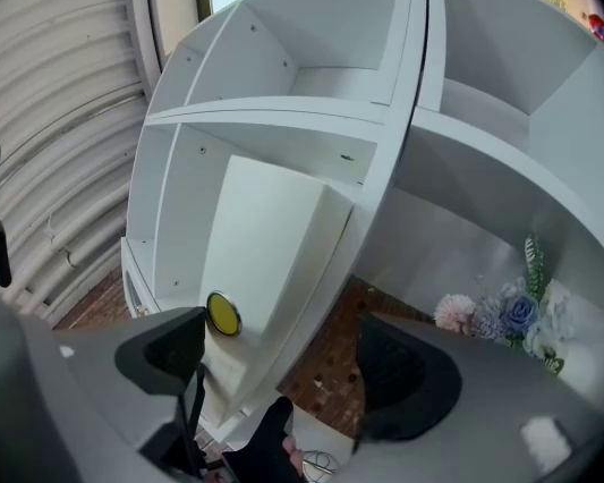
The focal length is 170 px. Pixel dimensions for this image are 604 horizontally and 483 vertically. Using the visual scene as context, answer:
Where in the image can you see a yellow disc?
[222, 314]

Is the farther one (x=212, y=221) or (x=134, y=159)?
(x=134, y=159)

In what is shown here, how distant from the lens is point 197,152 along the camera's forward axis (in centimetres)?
25.5

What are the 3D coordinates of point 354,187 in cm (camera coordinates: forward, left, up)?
(31.1, -10.0, 10.0)

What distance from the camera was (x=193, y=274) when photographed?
1.248ft

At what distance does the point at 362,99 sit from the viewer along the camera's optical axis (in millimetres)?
298

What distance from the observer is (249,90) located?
0.27m

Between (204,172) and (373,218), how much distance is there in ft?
1.06

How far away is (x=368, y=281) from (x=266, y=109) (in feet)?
2.84

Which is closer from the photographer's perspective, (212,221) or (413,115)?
(413,115)

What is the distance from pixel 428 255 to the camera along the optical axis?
0.57m

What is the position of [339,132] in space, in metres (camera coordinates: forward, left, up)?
(0.110, -0.029, 0.079)

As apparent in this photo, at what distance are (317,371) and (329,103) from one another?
0.79 m

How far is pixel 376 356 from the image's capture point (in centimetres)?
6.9

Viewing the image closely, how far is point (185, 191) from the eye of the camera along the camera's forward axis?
27.1cm

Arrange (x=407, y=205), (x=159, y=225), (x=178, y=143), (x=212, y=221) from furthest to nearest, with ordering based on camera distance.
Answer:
(x=407, y=205)
(x=212, y=221)
(x=159, y=225)
(x=178, y=143)

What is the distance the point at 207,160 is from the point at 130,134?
1.35m

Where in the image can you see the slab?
(268, 246)

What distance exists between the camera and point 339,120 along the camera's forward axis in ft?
0.36
